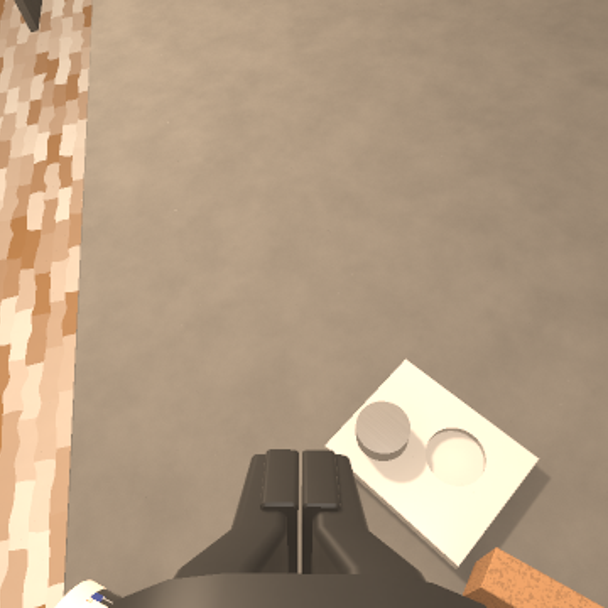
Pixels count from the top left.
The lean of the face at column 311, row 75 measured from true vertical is 90 deg.
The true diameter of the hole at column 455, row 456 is 5.1 cm.
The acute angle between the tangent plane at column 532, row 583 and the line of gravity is 90 deg.
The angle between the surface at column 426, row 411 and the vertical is 90 deg.
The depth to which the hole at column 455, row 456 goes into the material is 0.8 cm.
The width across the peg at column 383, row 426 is 4.6 cm.
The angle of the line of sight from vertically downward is 33 deg.
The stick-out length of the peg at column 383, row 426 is 2.2 cm.
